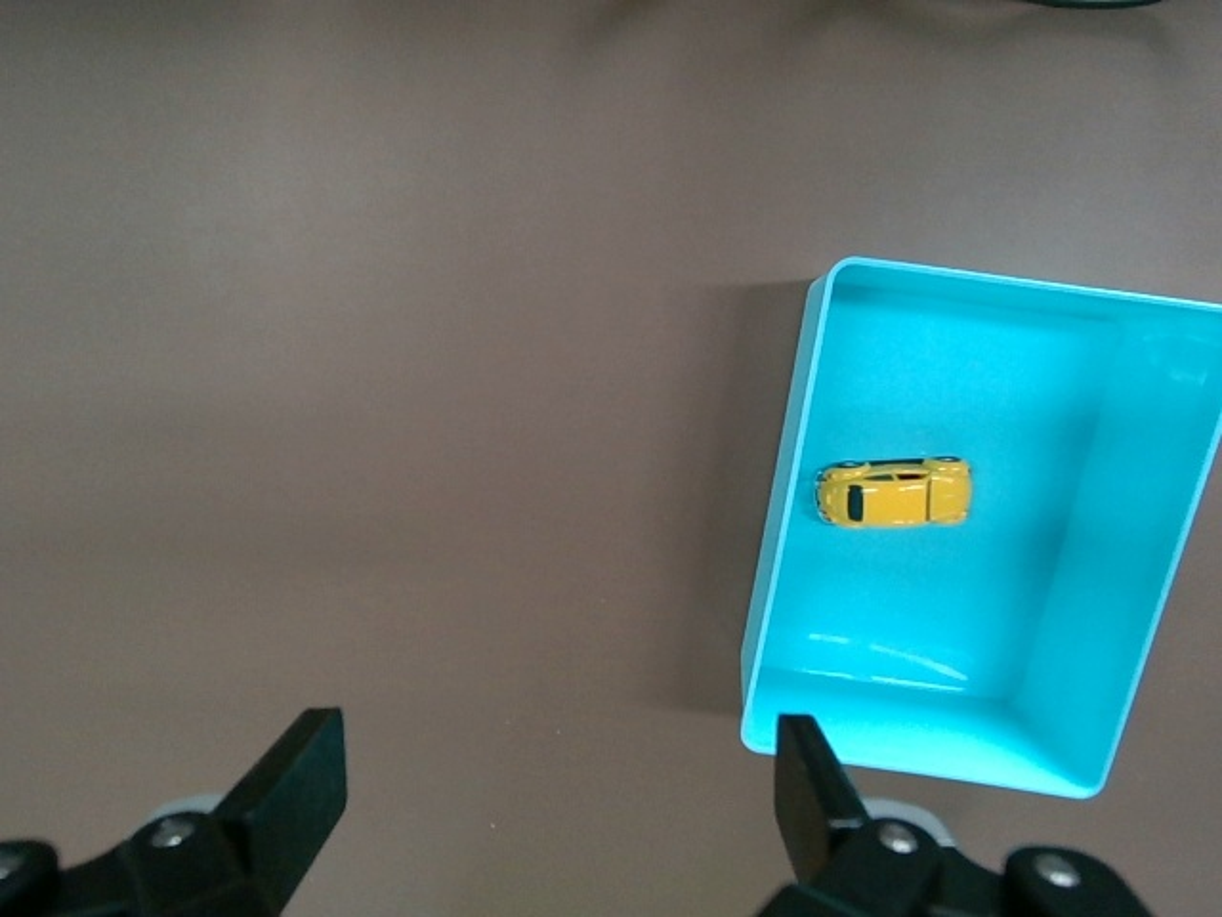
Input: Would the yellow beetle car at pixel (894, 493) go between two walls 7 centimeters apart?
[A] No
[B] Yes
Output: [B] Yes
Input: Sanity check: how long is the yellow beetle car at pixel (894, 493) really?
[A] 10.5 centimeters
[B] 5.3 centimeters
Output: [A] 10.5 centimeters
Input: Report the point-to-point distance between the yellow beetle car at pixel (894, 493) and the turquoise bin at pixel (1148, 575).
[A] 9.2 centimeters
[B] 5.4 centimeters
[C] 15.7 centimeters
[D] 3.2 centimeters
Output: [C] 15.7 centimeters
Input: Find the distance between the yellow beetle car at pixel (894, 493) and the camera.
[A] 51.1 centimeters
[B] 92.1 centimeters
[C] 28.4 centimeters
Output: [A] 51.1 centimeters
